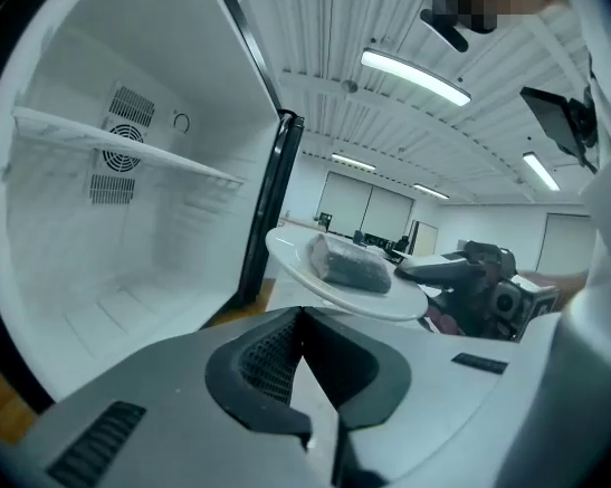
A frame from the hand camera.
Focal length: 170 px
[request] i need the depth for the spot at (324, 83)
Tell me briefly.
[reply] The spot at (324, 83) has a depth from the camera of 7 feet.
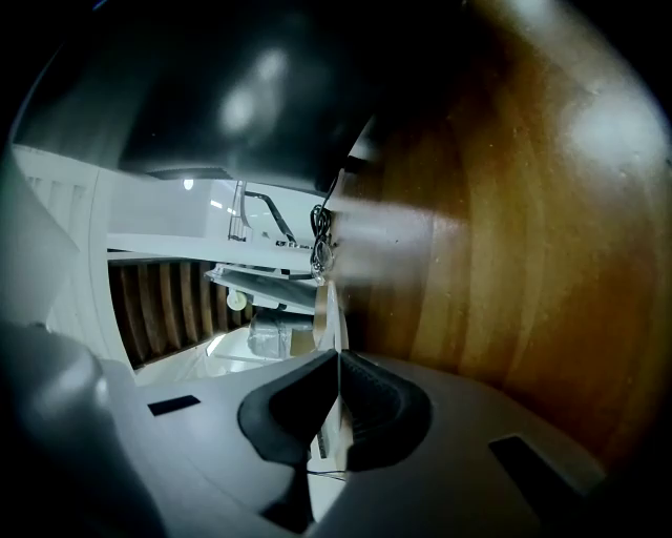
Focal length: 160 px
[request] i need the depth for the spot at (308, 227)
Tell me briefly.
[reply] The spot at (308, 227) has a depth from the camera of 4 feet.
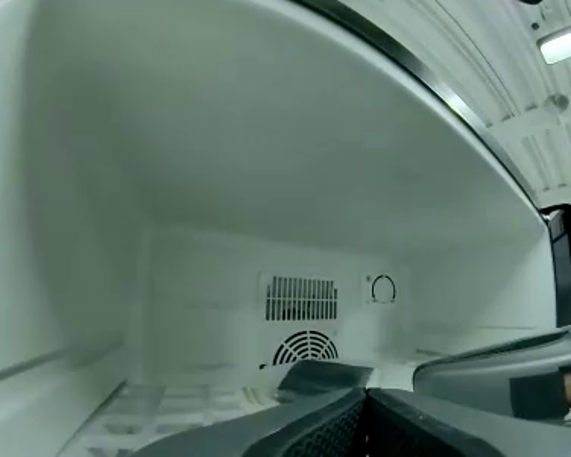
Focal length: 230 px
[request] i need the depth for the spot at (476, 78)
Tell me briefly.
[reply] The spot at (476, 78) has a depth from the camera of 5 feet.
